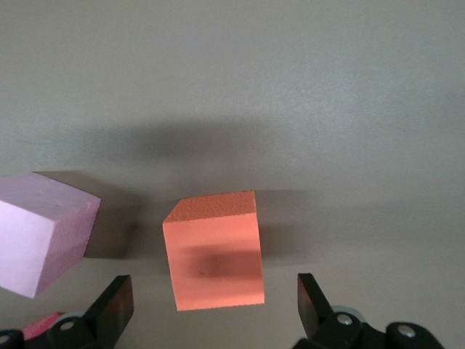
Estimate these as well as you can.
1. Claim one: the purple block @ (47,216) sits left of the orange block @ (211,232). Claim two: the purple block @ (47,216) sits right of the orange block @ (211,232). Which claim is true, the second claim or the first claim?
the first claim
2. Reading the picture like a line of English text, which of the orange block @ (211,232) or the purple block @ (47,216) would you reach first?
the purple block
